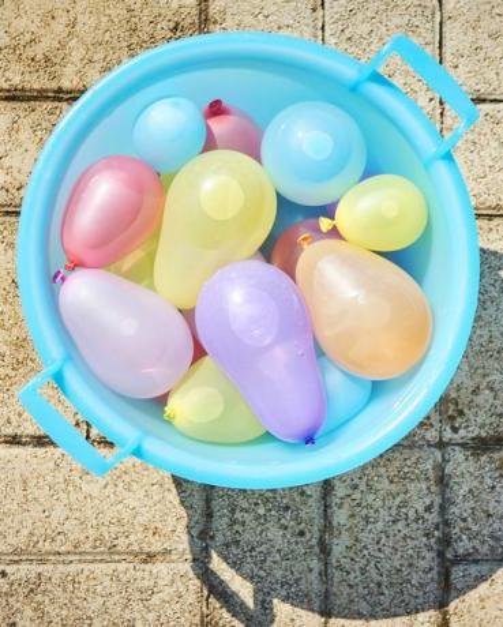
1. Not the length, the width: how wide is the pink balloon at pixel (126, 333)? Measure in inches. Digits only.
3.2
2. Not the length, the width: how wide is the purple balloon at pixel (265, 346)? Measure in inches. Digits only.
3.2
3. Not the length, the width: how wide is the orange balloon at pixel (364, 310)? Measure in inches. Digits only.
3.6
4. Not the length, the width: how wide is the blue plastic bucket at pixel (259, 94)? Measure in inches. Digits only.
15.1
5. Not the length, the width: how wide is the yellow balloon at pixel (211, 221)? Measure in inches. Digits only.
3.4
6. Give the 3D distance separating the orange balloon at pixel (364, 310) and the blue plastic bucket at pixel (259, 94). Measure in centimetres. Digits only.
22.8
